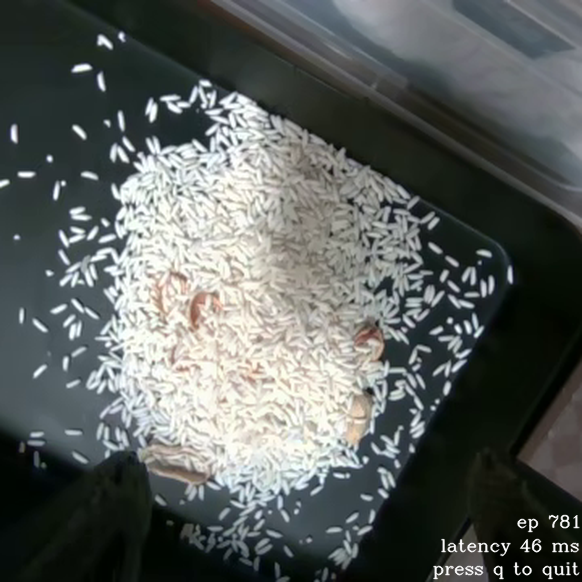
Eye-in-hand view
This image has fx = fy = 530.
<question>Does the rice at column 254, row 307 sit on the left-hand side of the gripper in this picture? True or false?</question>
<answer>True.</answer>
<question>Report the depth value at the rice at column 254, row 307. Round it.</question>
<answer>~8 inches.</answer>
